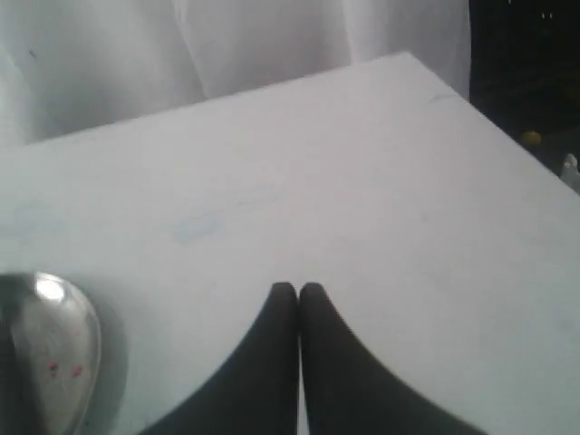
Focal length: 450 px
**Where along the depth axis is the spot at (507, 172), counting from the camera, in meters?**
0.439 m

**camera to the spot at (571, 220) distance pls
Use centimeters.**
37.5 cm

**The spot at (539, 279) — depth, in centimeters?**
33.5 cm

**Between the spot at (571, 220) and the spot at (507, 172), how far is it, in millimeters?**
80 mm

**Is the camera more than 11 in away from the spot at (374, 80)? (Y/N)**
Y

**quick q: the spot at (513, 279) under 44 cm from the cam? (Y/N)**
Y

